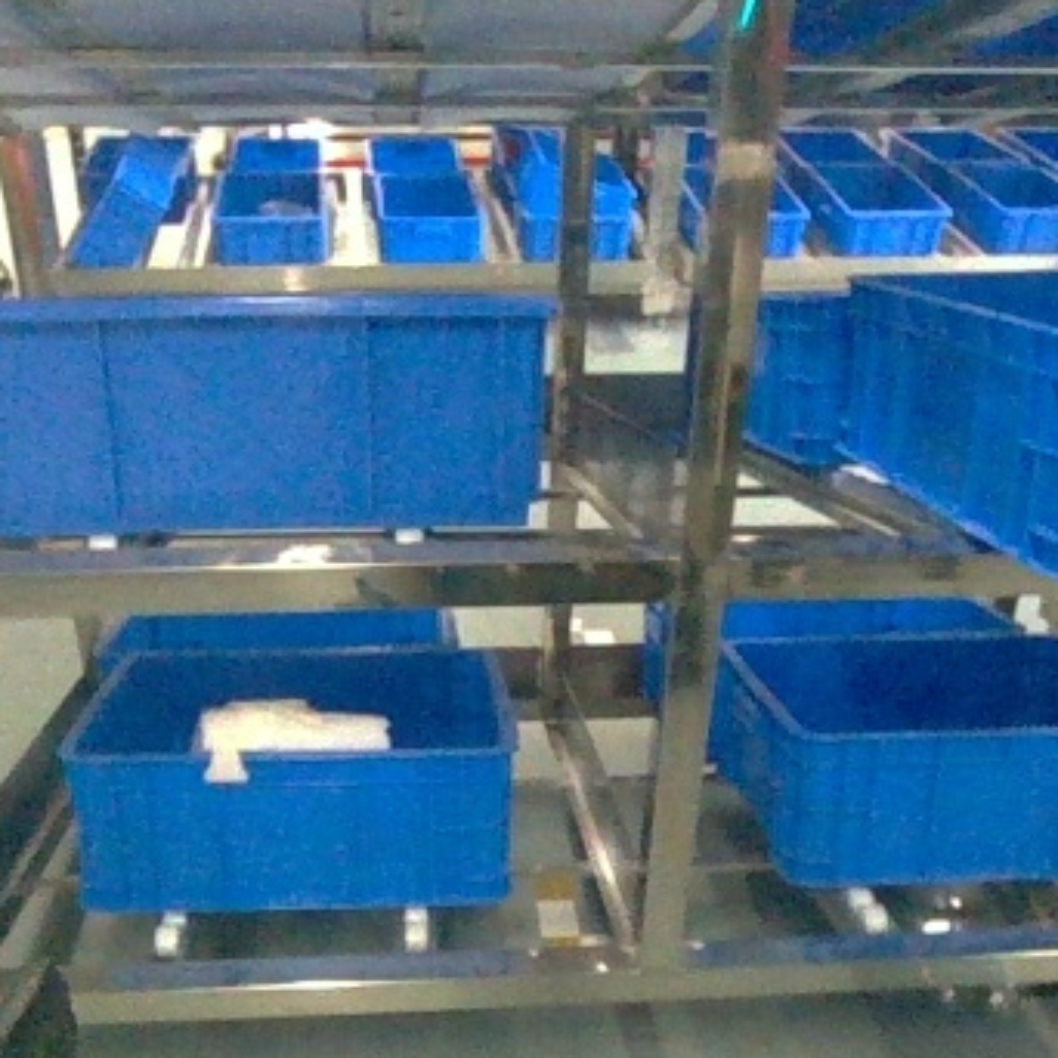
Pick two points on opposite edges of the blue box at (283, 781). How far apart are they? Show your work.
True size ~ 40.9 cm
Opposite edges: (69, 784), (509, 778)
Apparent size = sqrt((509 - 69)**2 + (784 - 778)**2) = 440 px
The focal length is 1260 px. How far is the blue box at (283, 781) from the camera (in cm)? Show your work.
Distance from the camera = focal length * true size / apparent size = 1260 * 40.9 / 440 = 117.1 cm
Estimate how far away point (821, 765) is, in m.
1.208
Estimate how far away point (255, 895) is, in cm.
121.8
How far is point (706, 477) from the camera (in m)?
0.903
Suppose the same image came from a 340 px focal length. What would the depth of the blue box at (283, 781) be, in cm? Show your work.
Distance from the camera = focal length * true size / apparent size = 340 * 40.9 / 440 = 31.6 cm
